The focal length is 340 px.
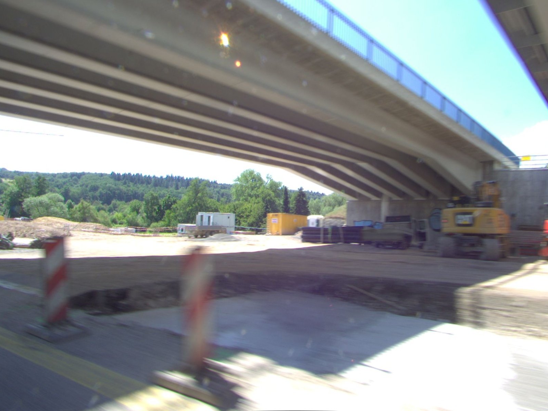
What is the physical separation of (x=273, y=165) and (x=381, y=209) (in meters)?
11.5

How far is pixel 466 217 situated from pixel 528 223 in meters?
11.6

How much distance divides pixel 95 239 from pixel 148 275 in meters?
26.0

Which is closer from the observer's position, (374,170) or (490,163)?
(374,170)

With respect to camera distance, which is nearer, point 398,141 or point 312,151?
point 398,141

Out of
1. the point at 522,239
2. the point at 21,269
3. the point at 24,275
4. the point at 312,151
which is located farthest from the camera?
the point at 522,239

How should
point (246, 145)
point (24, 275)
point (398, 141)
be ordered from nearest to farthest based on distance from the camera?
point (24, 275), point (398, 141), point (246, 145)

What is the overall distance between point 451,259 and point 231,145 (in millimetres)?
12939

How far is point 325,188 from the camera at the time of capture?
28485mm

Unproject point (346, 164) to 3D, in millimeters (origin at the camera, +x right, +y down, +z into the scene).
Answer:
(5124, -2753, 23499)

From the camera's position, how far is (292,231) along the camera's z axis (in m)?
42.2

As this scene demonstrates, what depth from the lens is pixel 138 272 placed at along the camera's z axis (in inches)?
383

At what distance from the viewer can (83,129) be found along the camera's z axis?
16387 mm

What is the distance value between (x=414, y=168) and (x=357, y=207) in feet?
28.0

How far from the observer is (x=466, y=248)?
52.3 feet

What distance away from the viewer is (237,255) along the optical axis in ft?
57.9

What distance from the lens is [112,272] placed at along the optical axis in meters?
9.71

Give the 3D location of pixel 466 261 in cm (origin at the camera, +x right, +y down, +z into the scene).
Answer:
(878, 243, 1478)

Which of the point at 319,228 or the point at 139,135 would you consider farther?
the point at 319,228

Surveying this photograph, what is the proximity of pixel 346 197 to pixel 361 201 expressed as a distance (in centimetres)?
144

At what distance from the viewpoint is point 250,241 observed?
28.5 m

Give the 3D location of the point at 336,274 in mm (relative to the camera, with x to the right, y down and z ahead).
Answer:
(1958, 2100, 10439)

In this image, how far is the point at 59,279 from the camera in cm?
452
